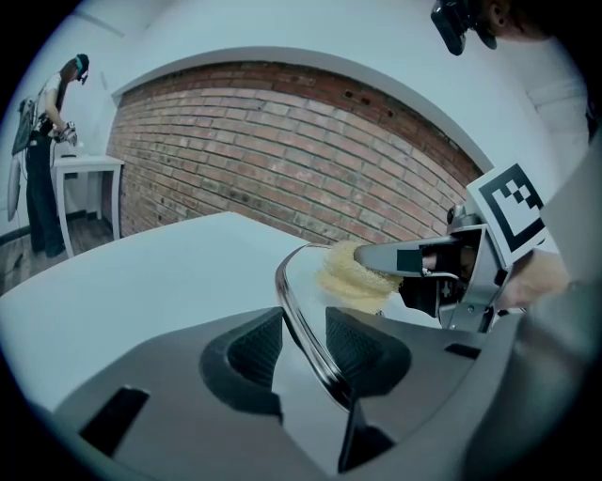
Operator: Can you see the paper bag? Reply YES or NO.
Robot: NO
Operator: Find the yellow scrub sponge and give the pixel. If something is missing from the image, reply "NOT_FOUND".
Robot: column 354, row 277
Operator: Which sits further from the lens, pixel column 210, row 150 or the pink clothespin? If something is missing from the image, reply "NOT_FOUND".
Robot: NOT_FOUND
